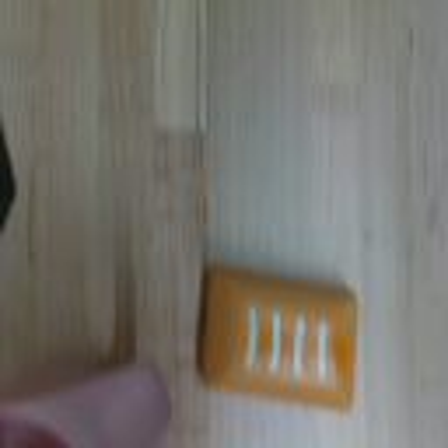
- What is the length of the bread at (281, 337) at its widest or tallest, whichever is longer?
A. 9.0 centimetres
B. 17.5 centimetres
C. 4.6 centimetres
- A
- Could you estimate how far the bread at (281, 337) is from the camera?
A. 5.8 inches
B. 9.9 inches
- B
